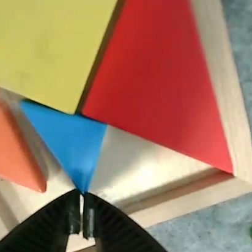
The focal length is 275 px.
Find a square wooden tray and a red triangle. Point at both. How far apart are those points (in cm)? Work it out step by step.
Square wooden tray: at (226, 103), depth ≈ 10.5 cm
Red triangle: at (161, 79), depth ≈ 10.0 cm
Gap in the image plane ≈ 2.7 cm
Depth gap = 10.5 − 10.0 = 0.5 cm
Total distance = √(gap in the image plane² + depth gap²) = √(2.7² + 0.5²) = 2.7 cm
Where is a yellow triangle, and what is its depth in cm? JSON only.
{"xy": [21, 43], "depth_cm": 9.5}
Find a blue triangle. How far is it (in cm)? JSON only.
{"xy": [72, 138], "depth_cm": 10.6}
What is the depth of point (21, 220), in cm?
13.1
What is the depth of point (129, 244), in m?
0.091
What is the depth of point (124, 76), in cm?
10.0
